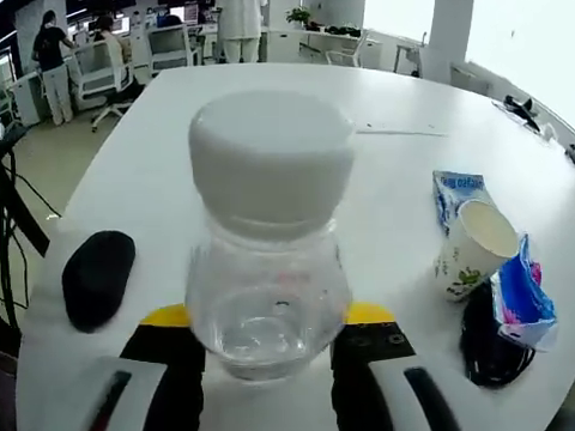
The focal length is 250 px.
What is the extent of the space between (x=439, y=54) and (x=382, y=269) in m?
1.750

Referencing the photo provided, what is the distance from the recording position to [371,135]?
0.428 m

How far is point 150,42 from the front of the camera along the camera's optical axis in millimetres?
1758

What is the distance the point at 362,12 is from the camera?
10.826 ft

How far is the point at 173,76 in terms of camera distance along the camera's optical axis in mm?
670

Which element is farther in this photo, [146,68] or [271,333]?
[146,68]

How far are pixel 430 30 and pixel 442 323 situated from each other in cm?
356.2

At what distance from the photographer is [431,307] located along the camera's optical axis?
200 mm

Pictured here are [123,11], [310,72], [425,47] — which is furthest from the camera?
[425,47]

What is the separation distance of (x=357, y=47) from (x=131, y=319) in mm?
3158

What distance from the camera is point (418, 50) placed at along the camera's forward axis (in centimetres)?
112.9

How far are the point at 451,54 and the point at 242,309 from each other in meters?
3.352

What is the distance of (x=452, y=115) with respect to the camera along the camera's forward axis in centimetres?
61.4

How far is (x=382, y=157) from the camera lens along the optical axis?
0.378 metres

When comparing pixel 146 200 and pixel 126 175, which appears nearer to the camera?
pixel 146 200

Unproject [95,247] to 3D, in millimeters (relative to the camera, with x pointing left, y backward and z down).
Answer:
(173, -181, 33)

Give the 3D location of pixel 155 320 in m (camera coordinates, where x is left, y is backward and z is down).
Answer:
(0.052, -0.087, 0.044)
